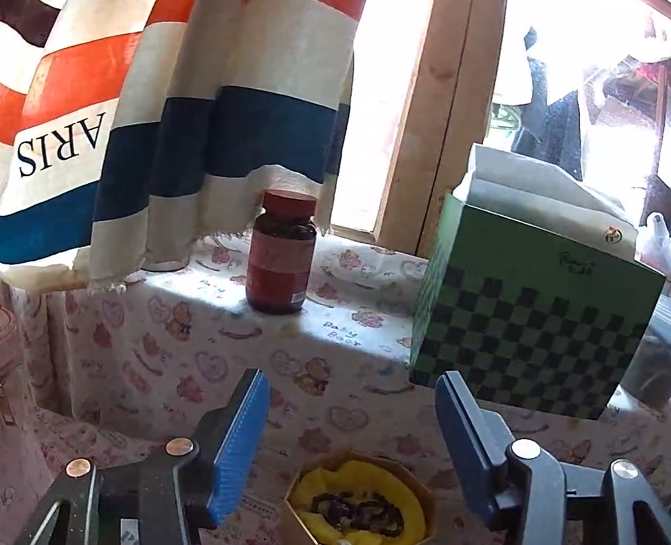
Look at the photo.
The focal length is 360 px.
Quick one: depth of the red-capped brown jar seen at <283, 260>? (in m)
0.297 meters
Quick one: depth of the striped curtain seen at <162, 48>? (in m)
0.195 meters
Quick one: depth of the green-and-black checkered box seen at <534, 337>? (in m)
0.220 meters
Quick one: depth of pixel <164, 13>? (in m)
0.187 meters
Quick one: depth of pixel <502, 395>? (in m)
0.238 meters
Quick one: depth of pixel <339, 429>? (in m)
0.303 meters
